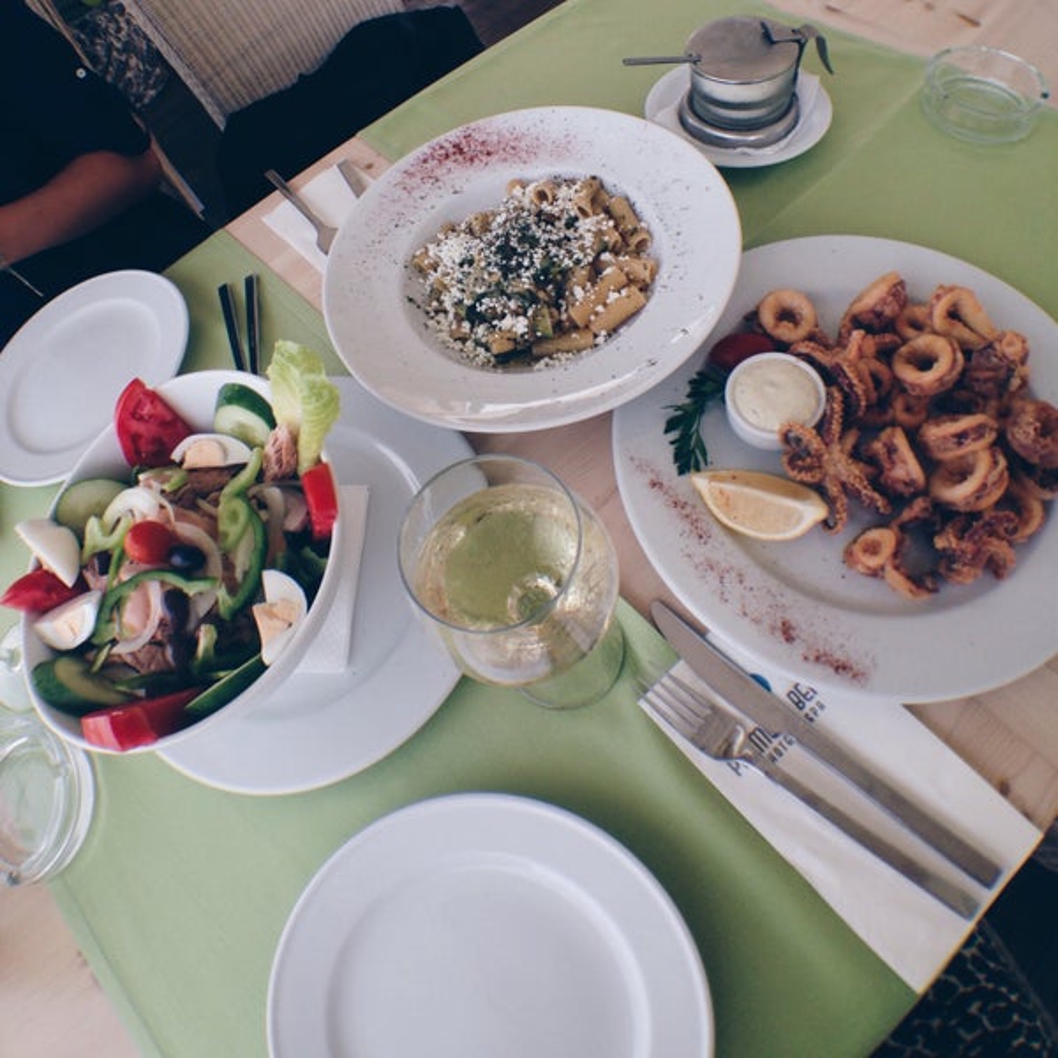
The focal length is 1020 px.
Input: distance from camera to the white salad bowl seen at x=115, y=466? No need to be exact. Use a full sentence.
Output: The range from the camera to the white salad bowl seen at x=115, y=466 is 55 cm.
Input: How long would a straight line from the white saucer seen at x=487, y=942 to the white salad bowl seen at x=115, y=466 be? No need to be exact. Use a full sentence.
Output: A string stretched from the white saucer seen at x=487, y=942 to the white salad bowl seen at x=115, y=466 would measure 31 cm.
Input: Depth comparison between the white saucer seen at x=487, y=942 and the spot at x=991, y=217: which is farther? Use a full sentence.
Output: Of the two, the white saucer seen at x=487, y=942 and the spot at x=991, y=217, the farther is the spot at x=991, y=217.
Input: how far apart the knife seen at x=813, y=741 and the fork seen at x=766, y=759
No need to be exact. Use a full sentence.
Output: The fork seen at x=766, y=759 lies at a distance from the knife seen at x=813, y=741 of about 2 cm.
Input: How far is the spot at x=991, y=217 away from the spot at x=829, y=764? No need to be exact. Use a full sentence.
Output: The real-world distance between the spot at x=991, y=217 and the spot at x=829, y=764 is approximately 35 cm.
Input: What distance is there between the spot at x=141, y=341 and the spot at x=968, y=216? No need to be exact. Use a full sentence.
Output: From the spot at x=141, y=341 to the spot at x=968, y=216 it is 53 cm.
